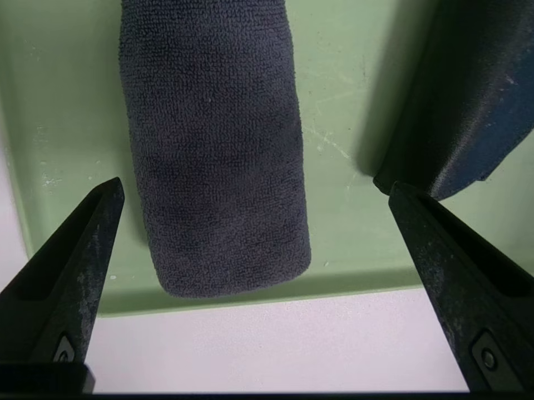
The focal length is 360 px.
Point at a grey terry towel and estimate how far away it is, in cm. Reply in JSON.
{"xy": [207, 68], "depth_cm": 11.6}
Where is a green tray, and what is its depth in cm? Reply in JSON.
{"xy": [51, 40], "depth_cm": 14.2}
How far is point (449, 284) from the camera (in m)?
0.090
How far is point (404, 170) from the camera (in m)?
0.169
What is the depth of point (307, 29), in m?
0.158
